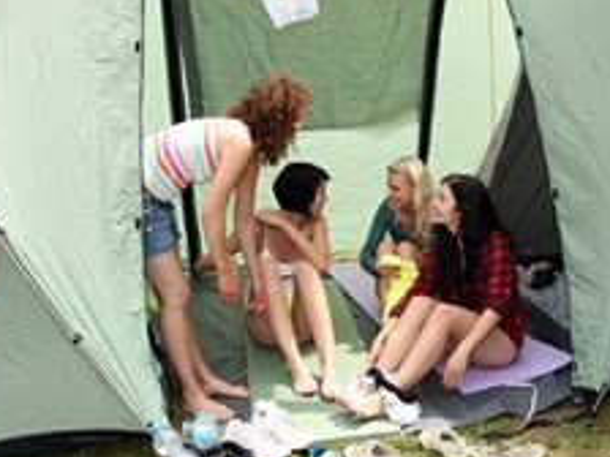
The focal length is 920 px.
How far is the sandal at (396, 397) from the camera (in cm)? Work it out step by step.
Edge pixels: (377, 368), (409, 427)
Physical size ~ 25.8 cm
Size in pixels = sqrt((409 - 377)**2 + (427 - 368)**2) = 67 px
Depth = focal length * physical size / size in pixels = 920 * 25.8 / 67 = 354.3 cm
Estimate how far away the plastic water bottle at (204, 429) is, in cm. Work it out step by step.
Edge pixels: (182, 431), (221, 431)
Physical size ~ 13.8 cm
Size in pixels = 221 - 182 = 39 px
Depth = focal length * physical size / size in pixels = 920 * 13.8 / 39 = 325.5 cm
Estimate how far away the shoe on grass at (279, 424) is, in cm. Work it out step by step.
Edge pixels: (254, 402), (311, 446)
Physical size ~ 26.9 cm
Size in pixels = sqrt((311 - 254)**2 + (446 - 402)**2) = 72 px
Depth = focal length * physical size / size in pixels = 920 * 26.9 / 72 = 343.7 cm
